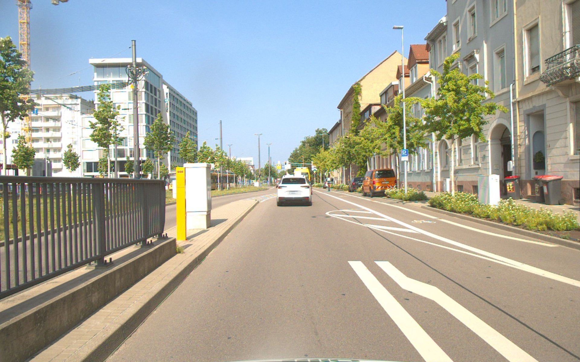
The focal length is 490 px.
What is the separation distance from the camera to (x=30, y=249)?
4.17 m

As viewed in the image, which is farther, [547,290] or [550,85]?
[550,85]

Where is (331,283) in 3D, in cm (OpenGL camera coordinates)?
(55, -153, -741)

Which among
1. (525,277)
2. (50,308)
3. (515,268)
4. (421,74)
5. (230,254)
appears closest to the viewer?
(50,308)

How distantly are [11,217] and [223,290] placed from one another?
3.53 meters

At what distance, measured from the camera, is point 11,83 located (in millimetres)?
15998

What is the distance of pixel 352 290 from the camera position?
22.8 feet

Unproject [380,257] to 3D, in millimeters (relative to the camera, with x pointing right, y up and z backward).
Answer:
(1713, -1514, -9729)

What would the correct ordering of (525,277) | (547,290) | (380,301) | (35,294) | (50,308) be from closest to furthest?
(50,308) → (35,294) → (380,301) → (547,290) → (525,277)

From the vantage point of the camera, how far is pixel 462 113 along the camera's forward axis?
72.5 ft

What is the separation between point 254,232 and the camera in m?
14.1

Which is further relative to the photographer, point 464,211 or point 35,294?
point 464,211

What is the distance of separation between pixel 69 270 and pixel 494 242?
10171 mm

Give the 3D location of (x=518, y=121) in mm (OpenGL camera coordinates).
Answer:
(10673, 2588, -23266)

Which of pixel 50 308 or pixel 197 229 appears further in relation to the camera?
pixel 197 229

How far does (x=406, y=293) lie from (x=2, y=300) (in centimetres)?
492

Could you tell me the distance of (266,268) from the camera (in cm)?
858

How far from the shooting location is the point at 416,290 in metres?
6.98

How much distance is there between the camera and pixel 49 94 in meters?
30.3

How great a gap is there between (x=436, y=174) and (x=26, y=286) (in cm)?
3507

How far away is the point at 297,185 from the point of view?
969 inches

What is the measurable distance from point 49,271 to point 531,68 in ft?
75.4

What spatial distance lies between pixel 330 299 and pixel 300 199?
59.7 feet
